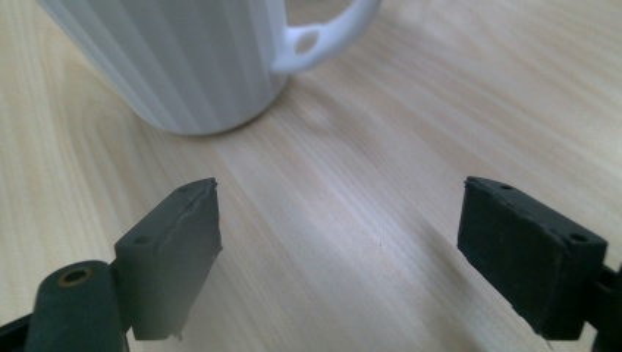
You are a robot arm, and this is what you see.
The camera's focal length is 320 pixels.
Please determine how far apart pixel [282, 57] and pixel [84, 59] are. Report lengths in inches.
5.0
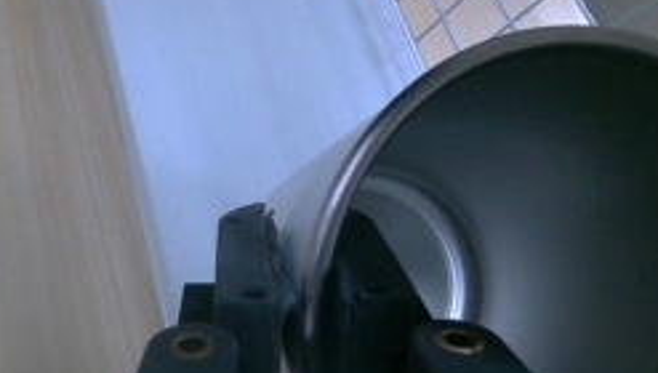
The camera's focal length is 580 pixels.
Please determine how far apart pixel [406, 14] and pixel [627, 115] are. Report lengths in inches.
7.3
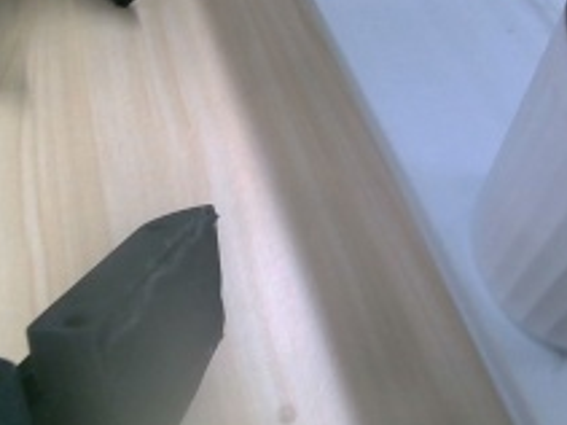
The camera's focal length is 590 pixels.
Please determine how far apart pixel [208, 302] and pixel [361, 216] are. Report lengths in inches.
5.7
